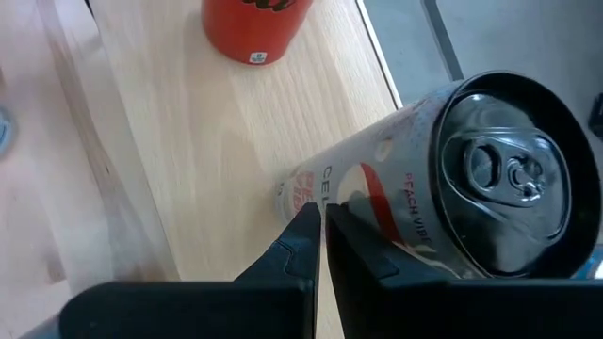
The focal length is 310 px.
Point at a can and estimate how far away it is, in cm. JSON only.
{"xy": [250, 26], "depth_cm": 17.3}
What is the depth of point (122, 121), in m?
0.233
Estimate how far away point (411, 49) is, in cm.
142.8
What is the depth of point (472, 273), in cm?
7.6
